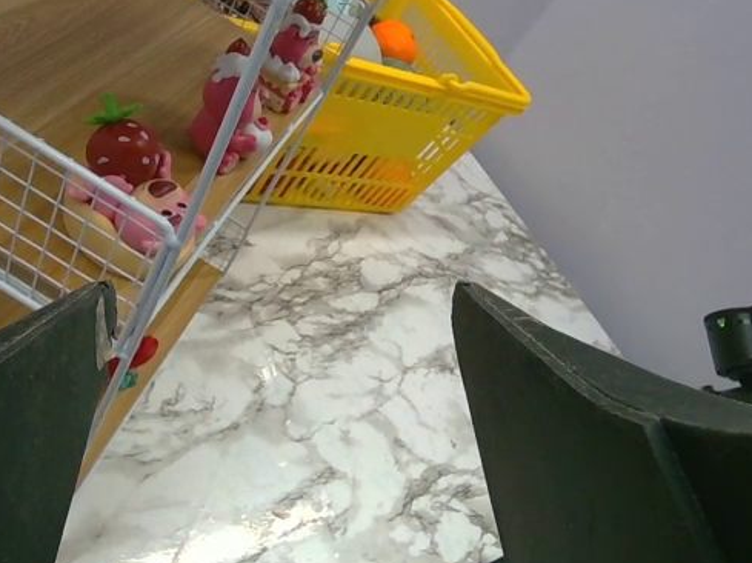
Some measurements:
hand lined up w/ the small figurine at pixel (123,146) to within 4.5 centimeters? No
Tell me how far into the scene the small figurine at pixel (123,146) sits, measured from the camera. 24.7 centimeters
